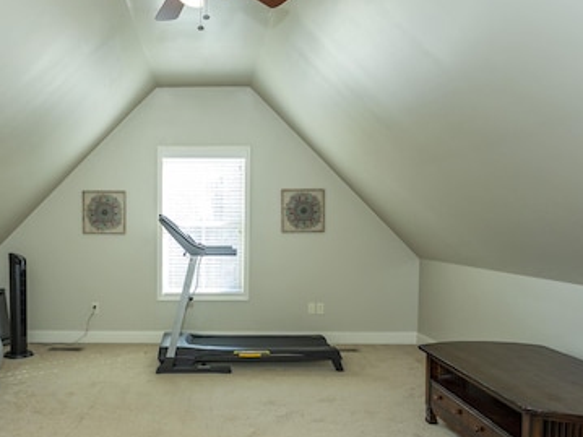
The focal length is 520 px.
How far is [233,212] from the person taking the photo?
568 cm

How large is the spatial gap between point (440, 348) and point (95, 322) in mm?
3581

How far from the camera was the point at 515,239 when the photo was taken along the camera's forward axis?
12.3 feet

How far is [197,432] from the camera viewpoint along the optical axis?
313 centimetres

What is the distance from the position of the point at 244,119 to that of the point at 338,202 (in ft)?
4.43

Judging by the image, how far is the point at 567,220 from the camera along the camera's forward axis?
3.05m

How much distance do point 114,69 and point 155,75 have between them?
41.4 inches

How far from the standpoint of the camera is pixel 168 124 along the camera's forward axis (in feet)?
18.3

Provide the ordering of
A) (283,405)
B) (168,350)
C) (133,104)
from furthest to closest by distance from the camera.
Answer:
(133,104) → (168,350) → (283,405)

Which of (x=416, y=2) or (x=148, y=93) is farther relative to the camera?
(x=148, y=93)

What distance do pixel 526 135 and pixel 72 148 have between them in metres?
3.72

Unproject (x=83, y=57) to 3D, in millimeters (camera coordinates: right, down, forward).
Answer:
(-1438, -1112, 3509)

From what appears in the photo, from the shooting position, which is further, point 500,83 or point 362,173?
point 362,173

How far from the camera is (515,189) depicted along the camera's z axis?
316 centimetres

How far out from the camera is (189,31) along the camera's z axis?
4.03m

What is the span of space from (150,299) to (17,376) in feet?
5.45

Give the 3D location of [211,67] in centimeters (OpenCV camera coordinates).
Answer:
(-77, -142, 497)

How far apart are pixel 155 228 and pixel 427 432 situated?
336 centimetres

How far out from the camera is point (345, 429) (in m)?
3.33

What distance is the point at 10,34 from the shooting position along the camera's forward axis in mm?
2594

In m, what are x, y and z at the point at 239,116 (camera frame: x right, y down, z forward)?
(-0.58, -1.10, 5.70)

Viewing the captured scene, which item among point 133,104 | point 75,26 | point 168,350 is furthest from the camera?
point 133,104

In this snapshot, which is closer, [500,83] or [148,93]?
[500,83]
